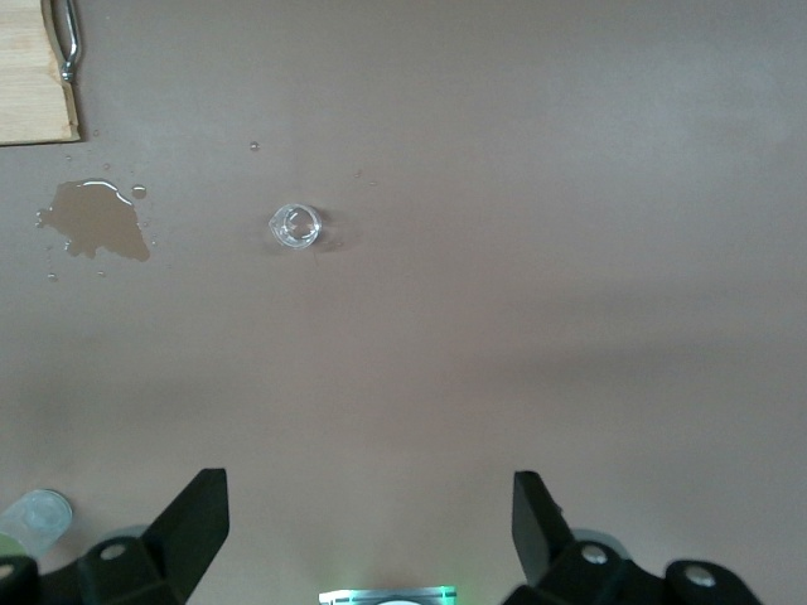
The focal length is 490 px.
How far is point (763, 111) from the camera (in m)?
0.559
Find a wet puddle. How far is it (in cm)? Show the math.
Location: (96, 221)
Endpoints: (38, 213), (137, 221)
Size in pixels = sqrt((137 - 38)^2 + (221 - 213)^2) = 99 px
True size ≈ 11.6 cm
Depth = focal length * true size / size in pixels = 490 * 11.6 / 99 = 57.4 cm
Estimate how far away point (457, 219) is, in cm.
58.0
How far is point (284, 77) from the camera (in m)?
0.540
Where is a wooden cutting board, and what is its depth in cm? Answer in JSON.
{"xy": [32, 76], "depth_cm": 51.8}
